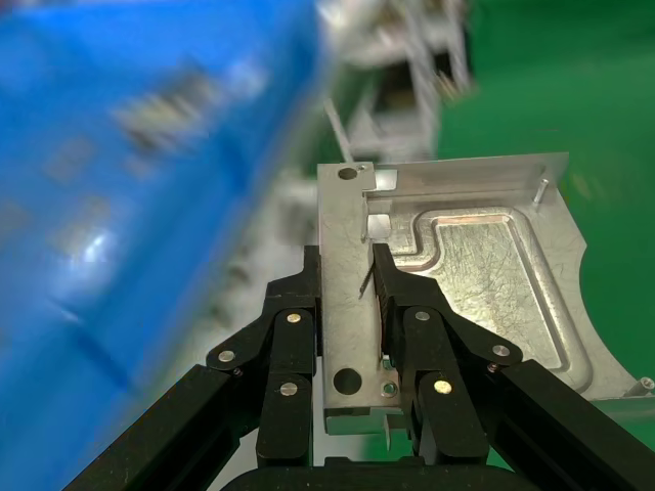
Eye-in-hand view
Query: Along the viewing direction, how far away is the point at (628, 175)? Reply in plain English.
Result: The camera is 50.8 centimetres from the point at (628, 175).
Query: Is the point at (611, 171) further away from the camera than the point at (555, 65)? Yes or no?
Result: no
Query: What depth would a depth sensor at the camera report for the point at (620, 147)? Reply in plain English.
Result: Looks like 54.3 centimetres.
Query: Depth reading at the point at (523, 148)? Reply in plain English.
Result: Maybe 59.7 centimetres.
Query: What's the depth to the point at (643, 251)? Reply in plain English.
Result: 43.4 centimetres from the camera.
